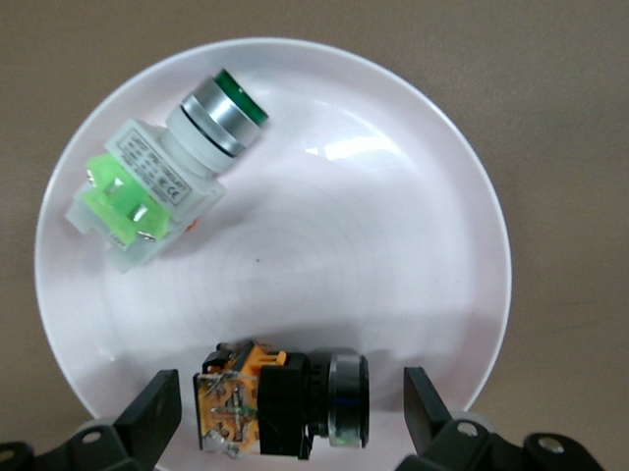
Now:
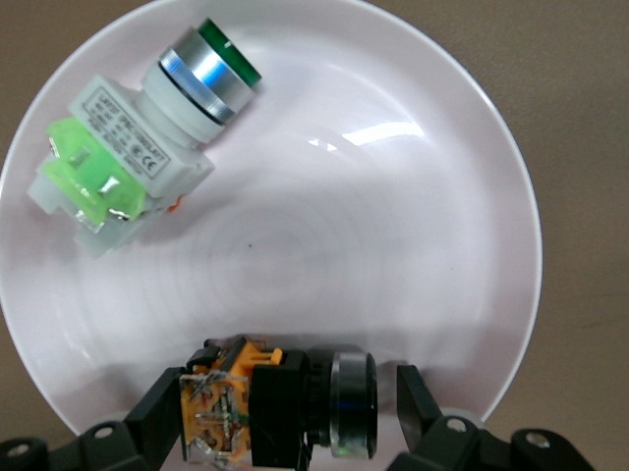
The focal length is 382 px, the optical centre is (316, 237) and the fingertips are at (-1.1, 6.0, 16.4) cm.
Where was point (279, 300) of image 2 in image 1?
[283, 308]
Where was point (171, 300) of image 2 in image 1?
[186, 308]
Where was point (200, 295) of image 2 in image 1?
[212, 304]
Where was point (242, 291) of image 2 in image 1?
[250, 300]
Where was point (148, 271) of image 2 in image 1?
[167, 282]
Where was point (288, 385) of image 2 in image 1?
[292, 383]
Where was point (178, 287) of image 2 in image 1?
[193, 297]
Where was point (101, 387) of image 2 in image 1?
[120, 378]
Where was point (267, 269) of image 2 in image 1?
[273, 281]
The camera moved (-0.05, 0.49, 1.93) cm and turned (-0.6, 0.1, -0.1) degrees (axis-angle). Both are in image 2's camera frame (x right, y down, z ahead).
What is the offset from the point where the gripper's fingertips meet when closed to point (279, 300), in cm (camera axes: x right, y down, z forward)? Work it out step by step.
Match in image 1: (283, 308)
Lens distortion: small
Corrected for the turn = (283, 308) rotated by (0.6, -0.1, 0.1) degrees = (282, 304)
Parallax in y = 304 - 300 = 4 px, too small to triangulate
Depth by eye ~ 14.7 cm
Right of the camera = (x - centre x) * depth / focal length = (279 - 316) * 14.7 / 382 = -1.4 cm
Down from the camera = (y - centre y) * depth / focal length = (300 - 237) * 14.7 / 382 = 2.4 cm
From the fingertips = (right, down, depth) - fingertips = (-1.4, 2.4, 14.7) - (-1.1, 6.0, 16.4) = (-0.3, -3.6, -1.7) cm
Between the fingers? no
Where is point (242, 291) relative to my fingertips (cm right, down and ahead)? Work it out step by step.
Match in image 1: (250, 300)
Lens distortion: small
Corrected for the turn = (250, 300) rotated by (0.6, -0.1, 0.1) degrees = (249, 296)
Parallax in x = 249 - 242 = 7 px, too small to triangulate
Depth by eye ~ 14.7 cm
Right of the camera = (x - centre x) * depth / focal length = (242 - 316) * 14.7 / 382 = -2.8 cm
Down from the camera = (y - centre y) * depth / focal length = (291 - 237) * 14.7 / 382 = 2.1 cm
From the fingertips = (right, down, depth) - fingertips = (-2.8, 2.1, 14.7) - (-1.1, 6.0, 16.4) = (-1.7, -3.9, -1.7) cm
Between the fingers? no
